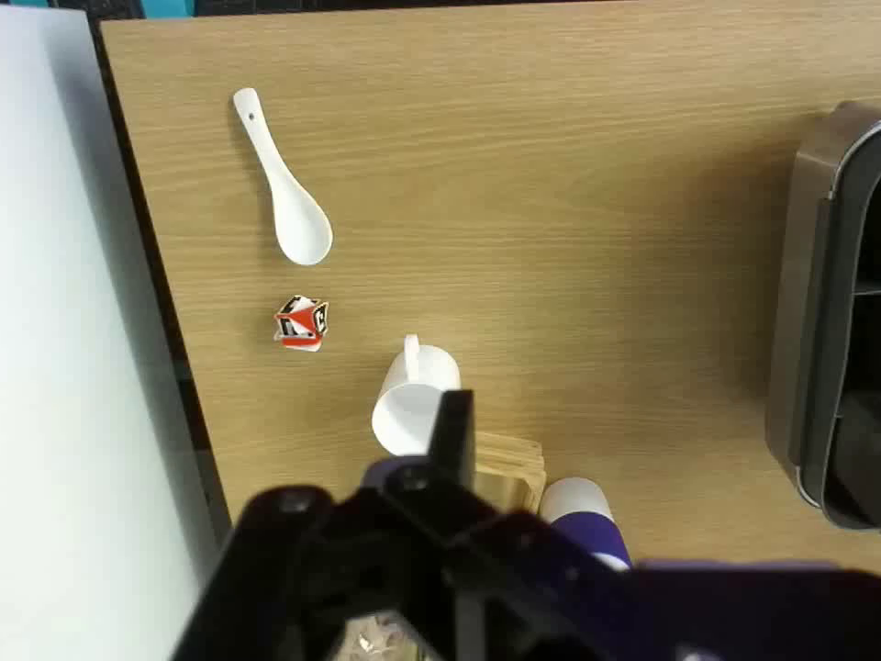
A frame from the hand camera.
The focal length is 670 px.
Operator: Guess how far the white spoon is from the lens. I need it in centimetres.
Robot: 54.2 centimetres
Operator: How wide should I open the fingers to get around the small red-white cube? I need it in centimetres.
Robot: 4.1 centimetres
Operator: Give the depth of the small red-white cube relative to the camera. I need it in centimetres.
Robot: 55.5 centimetres
